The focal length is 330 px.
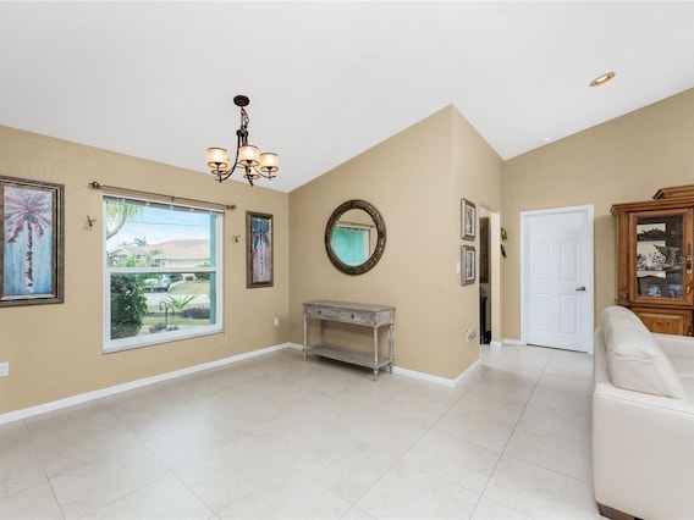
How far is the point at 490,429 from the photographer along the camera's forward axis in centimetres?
256

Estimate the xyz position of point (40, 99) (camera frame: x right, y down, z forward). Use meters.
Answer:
(-2.26, -1.19, 2.34)

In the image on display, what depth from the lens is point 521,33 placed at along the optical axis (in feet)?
8.16

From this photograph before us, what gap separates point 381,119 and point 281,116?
3.41 feet

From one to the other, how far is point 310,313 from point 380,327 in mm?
870

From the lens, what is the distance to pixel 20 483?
5.94ft

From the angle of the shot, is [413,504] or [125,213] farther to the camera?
[125,213]

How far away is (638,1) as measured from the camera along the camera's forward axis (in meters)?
2.37

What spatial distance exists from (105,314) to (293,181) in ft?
8.83

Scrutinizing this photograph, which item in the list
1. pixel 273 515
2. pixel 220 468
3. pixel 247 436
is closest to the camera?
pixel 273 515

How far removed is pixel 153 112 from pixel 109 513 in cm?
279

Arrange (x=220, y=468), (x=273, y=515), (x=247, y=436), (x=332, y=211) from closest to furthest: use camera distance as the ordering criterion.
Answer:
(x=273, y=515) → (x=220, y=468) → (x=247, y=436) → (x=332, y=211)

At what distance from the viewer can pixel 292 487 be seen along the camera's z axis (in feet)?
6.07

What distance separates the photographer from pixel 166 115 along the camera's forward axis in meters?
2.79

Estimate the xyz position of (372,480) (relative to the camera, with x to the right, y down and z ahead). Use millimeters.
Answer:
(138, 1276, 1929)

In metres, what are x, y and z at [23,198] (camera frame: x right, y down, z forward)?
(-2.66, -0.51, 2.59)

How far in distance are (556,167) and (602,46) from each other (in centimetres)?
220

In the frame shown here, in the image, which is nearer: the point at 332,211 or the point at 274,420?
the point at 274,420

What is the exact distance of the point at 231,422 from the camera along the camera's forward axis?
101 inches

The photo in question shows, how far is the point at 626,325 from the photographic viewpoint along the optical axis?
2098mm

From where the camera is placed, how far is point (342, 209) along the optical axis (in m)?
4.25

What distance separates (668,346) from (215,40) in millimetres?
4045

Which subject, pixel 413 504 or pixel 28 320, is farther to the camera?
pixel 28 320
